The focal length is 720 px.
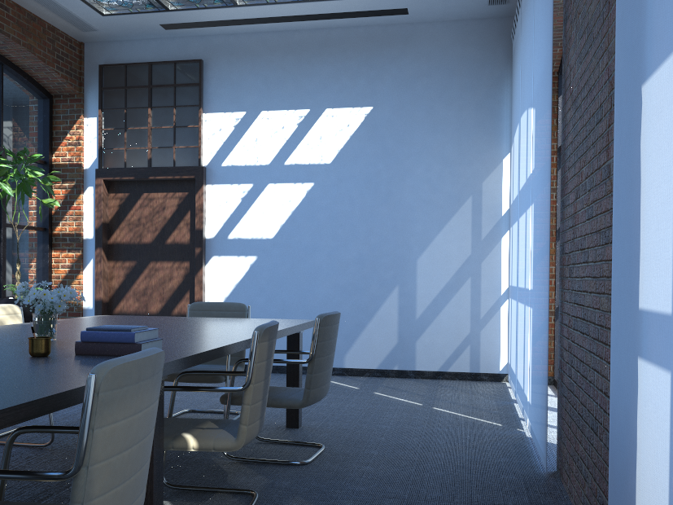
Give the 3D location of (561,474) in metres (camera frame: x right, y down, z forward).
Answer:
(1.27, 1.25, 4.06)

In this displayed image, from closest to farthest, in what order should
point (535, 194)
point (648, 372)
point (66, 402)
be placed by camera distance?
1. point (648, 372)
2. point (66, 402)
3. point (535, 194)

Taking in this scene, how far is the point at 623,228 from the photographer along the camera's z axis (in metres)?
2.23

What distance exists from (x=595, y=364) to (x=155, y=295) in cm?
657

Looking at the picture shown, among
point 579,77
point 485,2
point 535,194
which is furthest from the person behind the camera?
point 485,2

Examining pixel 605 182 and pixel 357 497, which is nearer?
pixel 605 182

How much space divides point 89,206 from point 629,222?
307 inches

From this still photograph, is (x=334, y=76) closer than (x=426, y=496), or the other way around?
(x=426, y=496)

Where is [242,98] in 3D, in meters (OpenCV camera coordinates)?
(-1.11, -1.81, 8.59)

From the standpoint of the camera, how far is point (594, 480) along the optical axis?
3057 millimetres

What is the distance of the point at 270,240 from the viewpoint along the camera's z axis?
27.8 feet

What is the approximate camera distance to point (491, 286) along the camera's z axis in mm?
8013

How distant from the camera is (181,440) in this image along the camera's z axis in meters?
3.26

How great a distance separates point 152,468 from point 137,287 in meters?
6.24

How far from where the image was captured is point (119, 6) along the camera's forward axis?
7806mm

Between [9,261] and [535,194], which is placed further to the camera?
[9,261]

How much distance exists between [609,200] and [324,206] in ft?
18.6

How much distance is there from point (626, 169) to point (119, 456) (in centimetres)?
170

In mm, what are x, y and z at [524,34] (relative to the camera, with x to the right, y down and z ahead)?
(1608, -1861, 6328)

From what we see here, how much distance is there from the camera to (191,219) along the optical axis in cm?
871

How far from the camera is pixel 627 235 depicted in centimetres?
218

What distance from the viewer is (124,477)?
200 cm

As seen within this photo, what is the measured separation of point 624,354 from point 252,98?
22.9 ft
